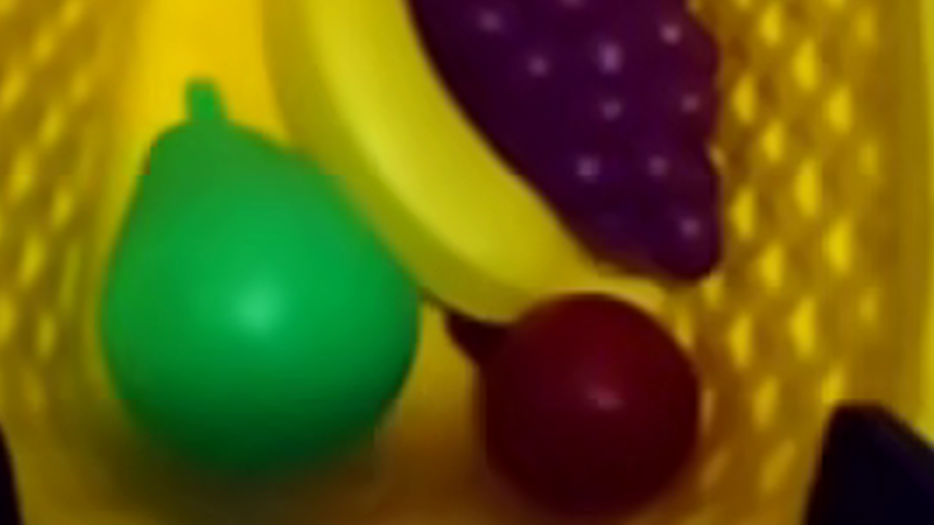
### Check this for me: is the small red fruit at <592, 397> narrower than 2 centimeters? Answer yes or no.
No

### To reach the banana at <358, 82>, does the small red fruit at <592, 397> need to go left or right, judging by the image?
Left

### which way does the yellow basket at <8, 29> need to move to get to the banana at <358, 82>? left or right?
Right

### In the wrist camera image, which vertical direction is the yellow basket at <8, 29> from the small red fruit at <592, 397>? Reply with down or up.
Up

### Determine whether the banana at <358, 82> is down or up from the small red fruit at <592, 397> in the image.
Up

